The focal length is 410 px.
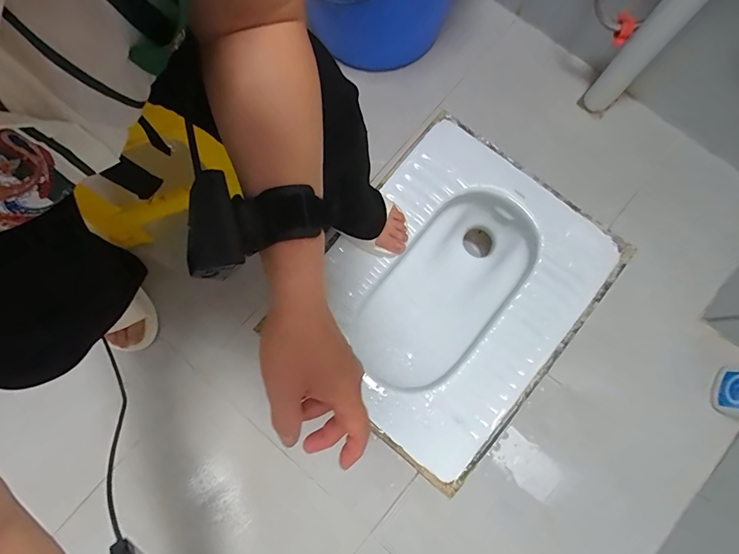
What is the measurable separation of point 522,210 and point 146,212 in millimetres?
671

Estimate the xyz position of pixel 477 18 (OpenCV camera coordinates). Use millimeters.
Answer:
(229, -549, 872)

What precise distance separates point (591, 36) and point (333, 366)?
0.79 meters

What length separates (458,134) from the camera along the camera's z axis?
80.6cm

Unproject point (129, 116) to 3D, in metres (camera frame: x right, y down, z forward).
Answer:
(-0.152, -0.101, 0.260)

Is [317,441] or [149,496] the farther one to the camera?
[149,496]

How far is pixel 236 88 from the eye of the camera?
0.904ft

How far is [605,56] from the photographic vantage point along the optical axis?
2.418 ft

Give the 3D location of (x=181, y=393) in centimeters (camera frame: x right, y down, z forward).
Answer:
(-32.1, 19.9, 70.3)

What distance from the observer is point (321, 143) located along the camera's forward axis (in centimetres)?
29.9

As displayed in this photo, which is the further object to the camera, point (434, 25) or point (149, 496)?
point (434, 25)

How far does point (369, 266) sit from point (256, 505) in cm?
44.7

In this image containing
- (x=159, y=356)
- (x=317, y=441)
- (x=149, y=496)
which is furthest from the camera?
(x=159, y=356)

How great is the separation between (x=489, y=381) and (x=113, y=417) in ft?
1.98

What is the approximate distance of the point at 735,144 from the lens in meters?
0.79

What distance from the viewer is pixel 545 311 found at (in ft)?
2.45

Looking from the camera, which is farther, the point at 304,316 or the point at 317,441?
the point at 317,441

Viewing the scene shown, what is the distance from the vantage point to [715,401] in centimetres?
70.1

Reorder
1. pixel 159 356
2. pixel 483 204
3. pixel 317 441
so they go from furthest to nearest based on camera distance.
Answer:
pixel 483 204, pixel 159 356, pixel 317 441

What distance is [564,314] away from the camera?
2.436 feet

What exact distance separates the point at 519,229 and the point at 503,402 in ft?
1.11

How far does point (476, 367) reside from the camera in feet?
2.40

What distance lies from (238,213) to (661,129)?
2.883 feet
